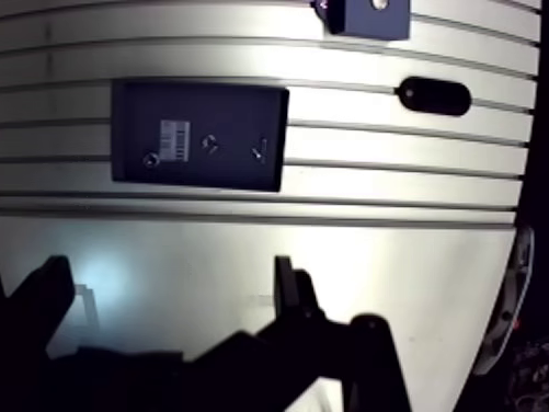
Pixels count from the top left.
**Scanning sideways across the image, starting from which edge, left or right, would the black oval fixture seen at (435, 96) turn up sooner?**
right

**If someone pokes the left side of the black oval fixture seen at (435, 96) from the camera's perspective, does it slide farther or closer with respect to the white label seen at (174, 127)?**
farther

